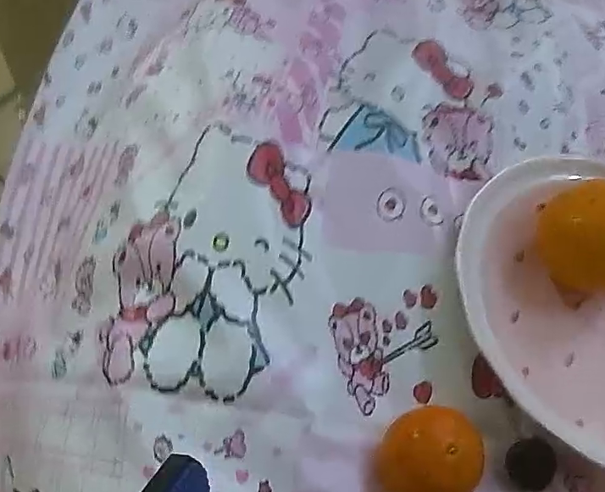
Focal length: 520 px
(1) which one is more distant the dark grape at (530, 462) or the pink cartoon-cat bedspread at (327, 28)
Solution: The pink cartoon-cat bedspread.
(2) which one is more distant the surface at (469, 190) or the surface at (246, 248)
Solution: The surface at (469, 190).
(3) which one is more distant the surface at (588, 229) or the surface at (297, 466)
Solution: The surface at (588, 229).
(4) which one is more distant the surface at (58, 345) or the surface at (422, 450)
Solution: The surface at (58, 345).
